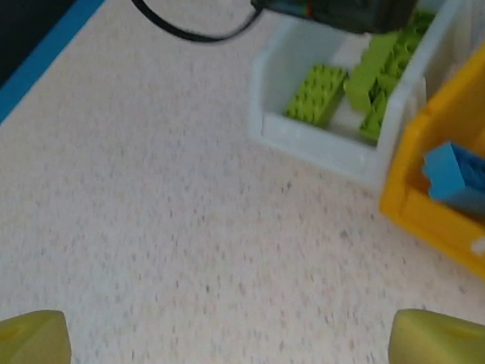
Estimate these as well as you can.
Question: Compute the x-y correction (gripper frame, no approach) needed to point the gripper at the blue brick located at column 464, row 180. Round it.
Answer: right by 0.14 m, then down by 0.06 m

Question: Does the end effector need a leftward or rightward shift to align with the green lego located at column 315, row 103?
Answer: right

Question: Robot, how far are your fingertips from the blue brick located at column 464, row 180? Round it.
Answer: about 0.23 m

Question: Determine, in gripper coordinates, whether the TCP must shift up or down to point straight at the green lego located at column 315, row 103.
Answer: down

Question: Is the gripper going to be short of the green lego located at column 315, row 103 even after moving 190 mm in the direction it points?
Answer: yes

